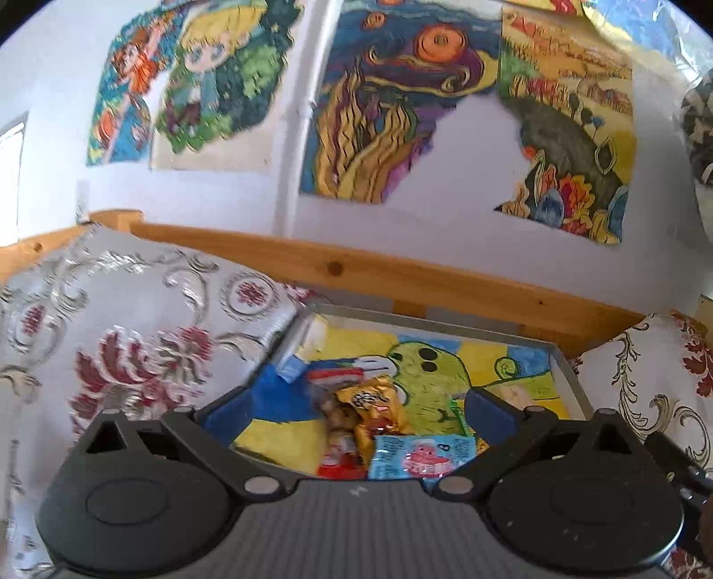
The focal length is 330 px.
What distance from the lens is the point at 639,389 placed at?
27.7 cm

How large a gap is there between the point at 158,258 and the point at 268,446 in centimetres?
24.7

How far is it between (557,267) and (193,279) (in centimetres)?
51.6

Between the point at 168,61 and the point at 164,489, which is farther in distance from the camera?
the point at 168,61

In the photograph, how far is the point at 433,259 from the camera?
0.48 metres

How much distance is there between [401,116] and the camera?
421 mm

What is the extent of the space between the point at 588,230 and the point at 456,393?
346mm

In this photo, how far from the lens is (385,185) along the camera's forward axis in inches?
18.08

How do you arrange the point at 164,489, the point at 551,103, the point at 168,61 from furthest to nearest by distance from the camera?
the point at 168,61
the point at 551,103
the point at 164,489

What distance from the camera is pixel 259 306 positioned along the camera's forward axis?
36.1 centimetres

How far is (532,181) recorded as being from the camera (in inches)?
16.65

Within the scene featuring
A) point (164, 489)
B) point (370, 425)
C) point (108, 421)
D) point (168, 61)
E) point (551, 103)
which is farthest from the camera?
point (168, 61)

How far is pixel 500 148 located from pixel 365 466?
451mm

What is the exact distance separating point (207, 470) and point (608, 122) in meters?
0.63

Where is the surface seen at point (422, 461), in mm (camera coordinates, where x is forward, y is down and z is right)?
(248, 125, 51)

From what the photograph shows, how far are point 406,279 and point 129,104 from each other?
66.1 centimetres

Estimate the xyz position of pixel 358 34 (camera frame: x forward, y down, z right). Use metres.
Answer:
(0.382, -0.427, -0.002)

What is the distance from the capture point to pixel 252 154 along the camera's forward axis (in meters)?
0.47

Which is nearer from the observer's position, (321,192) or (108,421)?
(108,421)

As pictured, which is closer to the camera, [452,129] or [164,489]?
[164,489]

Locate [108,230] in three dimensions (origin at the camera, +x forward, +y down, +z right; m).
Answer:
(0.339, -0.106, -0.337)

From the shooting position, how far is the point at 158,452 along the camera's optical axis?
76mm

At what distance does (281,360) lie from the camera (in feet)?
1.13
